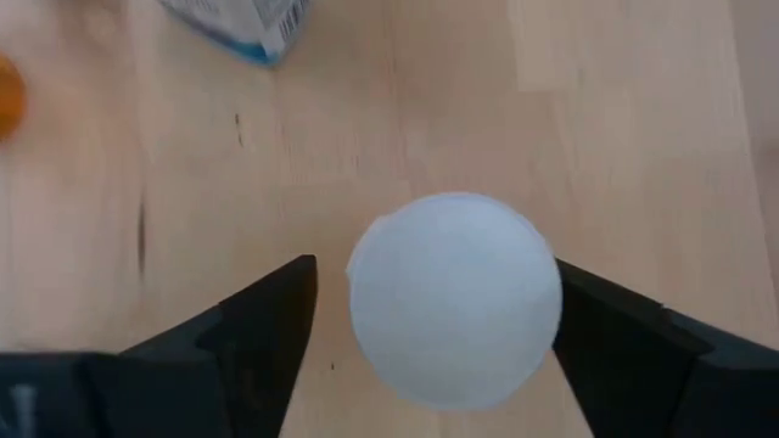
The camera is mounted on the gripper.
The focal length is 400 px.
For alignment with the orange bottle, how should the TCP move across and up or down in its own frame?
A: right by 5.4 inches, then up by 2.0 inches
B: right by 5.4 inches, then down by 2.0 inches
C: left by 5.4 inches, then down by 2.0 inches
D: left by 5.4 inches, then up by 2.0 inches
D
After a 0.9 inches push forward along its pointing axis, is the end effector still shy of the orange bottle?
A: Yes
B: No
A
